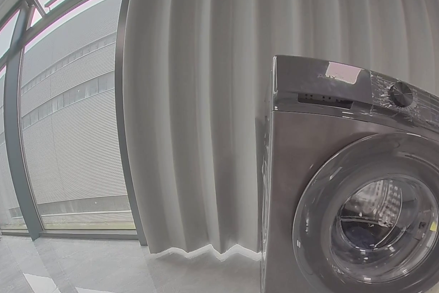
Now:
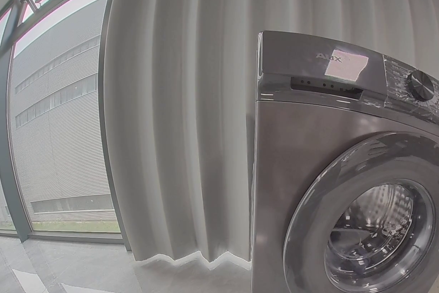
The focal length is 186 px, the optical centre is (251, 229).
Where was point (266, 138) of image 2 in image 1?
[279, 140]
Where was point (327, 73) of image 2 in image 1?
[325, 89]
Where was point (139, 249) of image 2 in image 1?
[154, 242]
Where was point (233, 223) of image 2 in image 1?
[243, 217]
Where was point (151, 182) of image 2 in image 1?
[166, 179]
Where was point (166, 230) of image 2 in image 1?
[180, 224]
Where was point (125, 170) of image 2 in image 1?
[142, 168]
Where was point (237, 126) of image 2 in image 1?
[247, 128]
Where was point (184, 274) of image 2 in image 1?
[197, 264]
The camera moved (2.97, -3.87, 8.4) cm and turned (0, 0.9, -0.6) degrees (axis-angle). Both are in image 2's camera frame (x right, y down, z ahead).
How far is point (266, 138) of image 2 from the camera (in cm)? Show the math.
In image 1: (279, 140)
Lens distortion: too large to triangulate
Depth ≈ 27.5 cm
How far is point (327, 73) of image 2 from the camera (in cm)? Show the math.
In image 1: (325, 89)
Lens distortion: too large to triangulate
Depth ≈ 21.5 cm
